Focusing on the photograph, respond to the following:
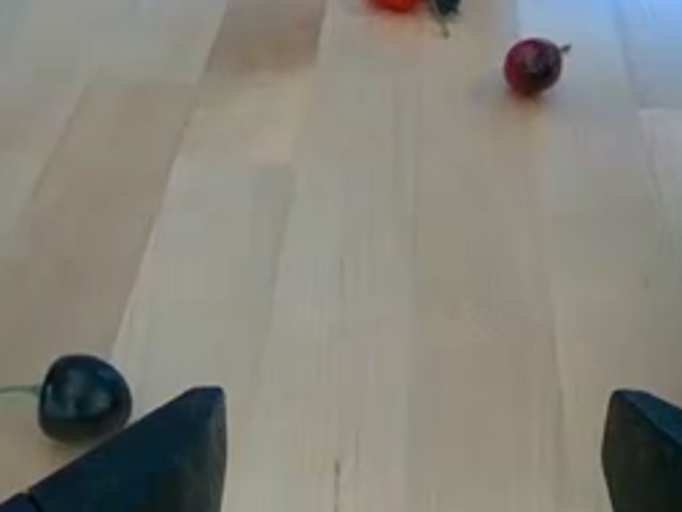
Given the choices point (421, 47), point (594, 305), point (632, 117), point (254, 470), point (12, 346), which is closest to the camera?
point (254, 470)

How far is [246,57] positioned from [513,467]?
22.1cm

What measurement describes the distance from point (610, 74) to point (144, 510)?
1.173ft

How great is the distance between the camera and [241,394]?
260mm

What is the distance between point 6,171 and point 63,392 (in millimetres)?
124

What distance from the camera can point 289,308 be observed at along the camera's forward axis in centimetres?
28.4

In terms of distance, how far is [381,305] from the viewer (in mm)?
287

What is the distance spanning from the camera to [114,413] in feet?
0.78

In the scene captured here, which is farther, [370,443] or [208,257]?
[208,257]

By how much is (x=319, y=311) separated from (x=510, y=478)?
0.266ft

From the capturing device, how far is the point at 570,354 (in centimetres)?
27.6

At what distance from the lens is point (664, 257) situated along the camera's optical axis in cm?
30.9

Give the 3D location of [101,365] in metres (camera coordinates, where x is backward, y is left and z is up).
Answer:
(-0.242, 0.067, -0.030)

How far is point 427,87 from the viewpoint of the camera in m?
0.38

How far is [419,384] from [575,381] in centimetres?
4.9

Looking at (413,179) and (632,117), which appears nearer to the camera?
(413,179)

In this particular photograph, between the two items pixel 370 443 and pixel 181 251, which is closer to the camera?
pixel 370 443

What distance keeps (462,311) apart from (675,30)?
0.713 ft

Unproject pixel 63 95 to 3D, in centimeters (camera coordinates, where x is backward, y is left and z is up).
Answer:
(-36.0, 11.4, 6.6)

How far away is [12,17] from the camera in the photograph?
0.40 m

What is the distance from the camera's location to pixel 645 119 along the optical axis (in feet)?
1.20

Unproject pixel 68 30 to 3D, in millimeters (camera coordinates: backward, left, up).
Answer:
(-394, 123, 101)

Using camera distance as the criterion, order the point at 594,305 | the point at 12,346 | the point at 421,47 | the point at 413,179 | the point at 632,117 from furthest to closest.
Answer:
the point at 421,47
the point at 632,117
the point at 413,179
the point at 594,305
the point at 12,346
